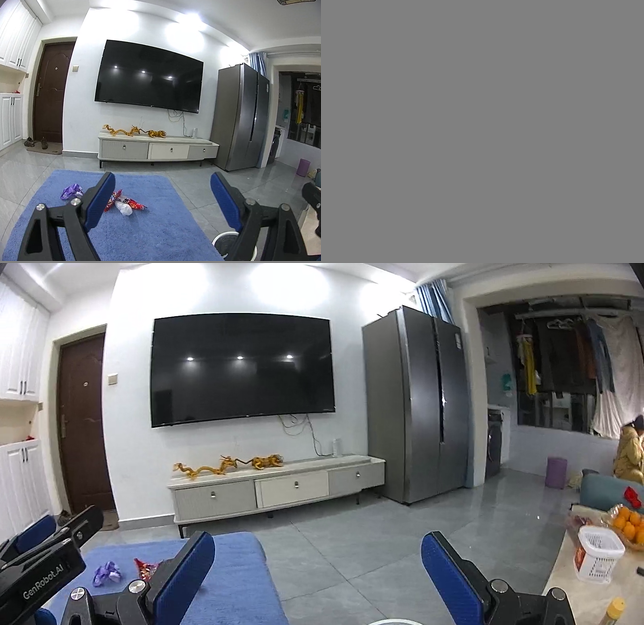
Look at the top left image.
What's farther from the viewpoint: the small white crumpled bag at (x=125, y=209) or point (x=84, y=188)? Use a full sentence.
Of the two, the small white crumpled bag at (x=125, y=209) and point (x=84, y=188), the farther is point (x=84, y=188).
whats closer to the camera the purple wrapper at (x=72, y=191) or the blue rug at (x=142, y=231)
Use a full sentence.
Comparing the purple wrapper at (x=72, y=191) with the blue rug at (x=142, y=231), the nearer to the camera is the blue rug.
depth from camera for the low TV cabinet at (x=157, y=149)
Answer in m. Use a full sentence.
From the look of it, the low TV cabinet at (x=157, y=149) is 1.81 m from the camera.
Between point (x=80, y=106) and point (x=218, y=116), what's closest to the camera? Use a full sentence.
Between point (x=80, y=106) and point (x=218, y=116), the lens is nearest to point (x=80, y=106).
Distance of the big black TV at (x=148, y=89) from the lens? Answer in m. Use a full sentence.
The range from the camera to the big black TV at (x=148, y=89) is 1.85 m.
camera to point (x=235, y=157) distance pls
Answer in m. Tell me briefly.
The depth of point (x=235, y=157) is 1.93 m.
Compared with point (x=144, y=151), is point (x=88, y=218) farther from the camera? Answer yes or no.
No
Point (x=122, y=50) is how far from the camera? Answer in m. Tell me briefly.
The depth at point (x=122, y=50) is 1.62 m.
